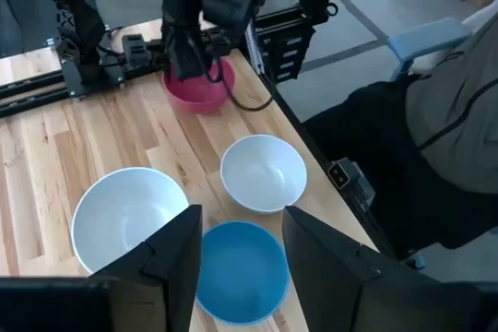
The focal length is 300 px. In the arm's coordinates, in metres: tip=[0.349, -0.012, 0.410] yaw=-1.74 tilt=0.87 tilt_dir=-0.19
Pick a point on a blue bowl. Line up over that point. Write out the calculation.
Blue bowl: at (243, 268)
Going straight down, the gripper lands at: (224, 311)
Error right in the picture ≈ 0.034 m
Error up in the picture ≈ 0.069 m
Picture right, in the arm's axes = (cos(yaw), sin(yaw)) = (cos(-1.74), sin(-1.74)) = (-0.168, -0.986)
Picture up, in the arm's axes = (-sin(yaw), cos(yaw)) = (0.986, -0.168)
Move = error right × picture right + error up × picture up = 0.034 × (-0.168, -0.986) + 0.069 × (0.986, -0.168) = (0.062, -0.045) m
Target = tip + move = (0.349, -0.012) + (0.062, -0.045) = (0.411, -0.057) m
Distance to move = √(0.062² + (-0.045)²) = 0.077 m
Lined up before moving (within 0.02 m)? 0.077 ≥ 0.02, so no
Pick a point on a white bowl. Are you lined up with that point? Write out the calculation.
White bowl: at (136, 198)
Going straight down, the gripper lands at: (224, 311)
Error right in the picture ≈ -0.128 m
Error up in the picture ≈ 0.139 m
Picture right, in the arm's axes = (cos(yaw), sin(yaw)) = (cos(-1.74), sin(-1.74)) = (-0.168, -0.986)
Picture up, in the arm's axes = (-sin(yaw), cos(yaw)) = (0.986, -0.168)
Move = error right × picture right + error up × picture up = -0.128 × (-0.168, -0.986) + 0.139 × (0.986, -0.168) = (0.159, 0.103) m
Target = tip + move = (0.349, -0.012) + (0.159, 0.103) = (0.508, 0.091) m
Distance to move = √(0.159² + 0.103²) = 0.189 m
Lined up (within 0.02 m)? 0.189 ≥ 0.02, so no
